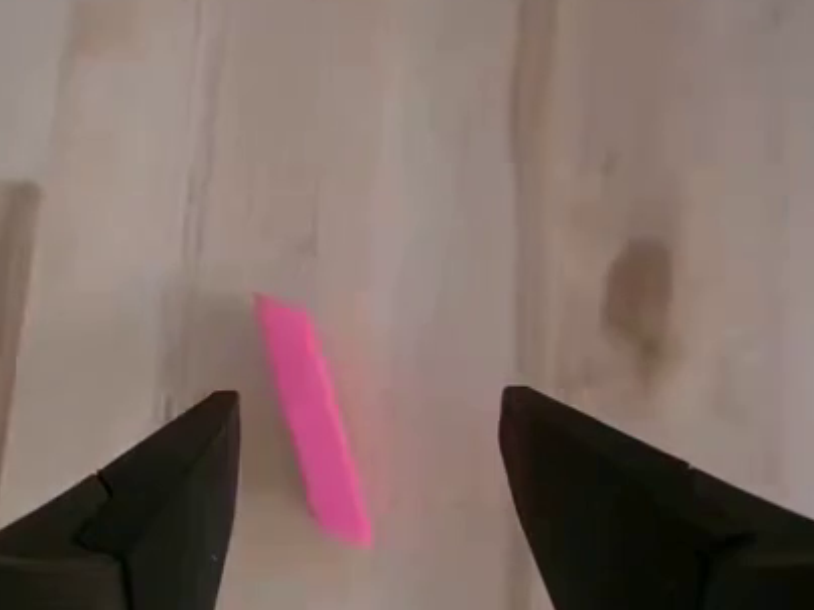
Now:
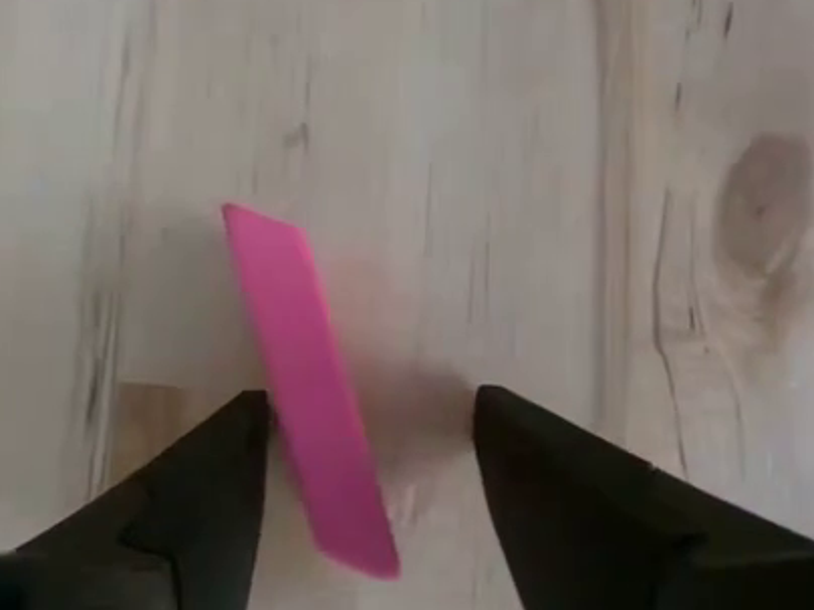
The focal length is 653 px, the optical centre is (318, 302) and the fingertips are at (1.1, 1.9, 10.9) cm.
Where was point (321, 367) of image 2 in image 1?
[321, 414]
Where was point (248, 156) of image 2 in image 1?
[273, 258]
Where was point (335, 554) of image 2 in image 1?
[330, 533]
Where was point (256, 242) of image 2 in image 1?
[277, 324]
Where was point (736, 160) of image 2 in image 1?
[616, 258]
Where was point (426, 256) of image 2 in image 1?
[398, 331]
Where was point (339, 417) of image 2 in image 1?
[334, 449]
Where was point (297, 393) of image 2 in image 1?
[305, 432]
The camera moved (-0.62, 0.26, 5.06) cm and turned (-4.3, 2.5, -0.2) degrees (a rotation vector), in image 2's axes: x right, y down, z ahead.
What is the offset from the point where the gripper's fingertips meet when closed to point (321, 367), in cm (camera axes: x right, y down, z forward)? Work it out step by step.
Same point in image 1: (321, 414)
Lens distortion: small
With the camera's turn undone = (321, 414) rotated by (4.3, -2.5, 0.2) degrees = (292, 364)
Disparity in x = 292 - 321 = -29 px
Pixels from centre = 292 - 318 = -26 px
Depth = (focal length · move right - pixels from centre · move ahead) / disparity = (653 · (-0.62) - (-26) · 5.06) / (-29) = (-404.86 - (-131.56)) / (-29) = -273.3 / (-29) = 9.4 cm
Right of the camera = (x - centre x) · depth / focal length = (321 - 318) · 9.4 / 653 = 0.0 cm
Down from the camera = (y - centre y) · depth / focal length = (367 - 302) · 9.4 / 653 = 0.9 cm
Offset = (right, down, depth) - fingertips = (0.0, 0.9, 9.4) - (1.1, 1.9, 10.9) = (-1.1, -1.0, -1.5) cm
Is that point where the fingertips would close? maybe
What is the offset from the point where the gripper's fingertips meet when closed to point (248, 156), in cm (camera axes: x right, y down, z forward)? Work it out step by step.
Same point in image 1: (273, 258)
Lens distortion: small
With the camera's turn undone = (273, 258) rotated by (4.3, -2.5, 0.2) degrees = (244, 208)
Disparity in y = 208 - 156 = 52 px
Pixels from centre = 208 - 302 = -94 px
Depth = (focal length · move down - pixels from centre · move ahead) / disparity = (653 · 0.26 - (-94) · 5.06) / 52 = (169.78 - (-475.64)) / 52 = 645.42 / 52 = 12.4 cm
Right of the camera = (x - centre x) · depth / focal length = (248 - 318) · 12.4 / 653 = -1.3 cm
Down from the camera = (y - centre y) · depth / focal length = (156 - 302) · 12.4 / 653 = -2.8 cm
Offset = (right, down, depth) - fingertips = (-1.3, -2.8, 12.4) - (1.1, 1.9, 10.9) = (-2.4, -4.7, 1.5) cm
Is that point where the fingertips would close? no
